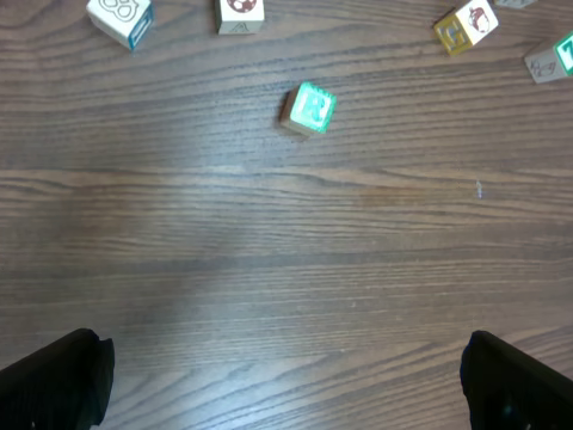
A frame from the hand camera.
From the look of it, the spot at pixel (x=538, y=127) is 38.1 cm from the camera.
The spot at pixel (x=202, y=93) has a depth from the camera of 29.4 cm.
Along the camera's viewing axis, the spot at pixel (x=475, y=104) is 35.9 cm out.
The spot at pixel (x=441, y=169) is at a depth of 35.6 cm.
The camera sees the spot at pixel (x=79, y=45) at a depth of 26.8 cm.
The actual distance between the spot at pixel (x=183, y=140) and the spot at pixel (x=130, y=72) is close to 6.1 cm.
From the look of it, the spot at pixel (x=130, y=72) is 27.9 cm from the camera.
Measured from the camera, the spot at pixel (x=183, y=140) is 29.3 cm away.
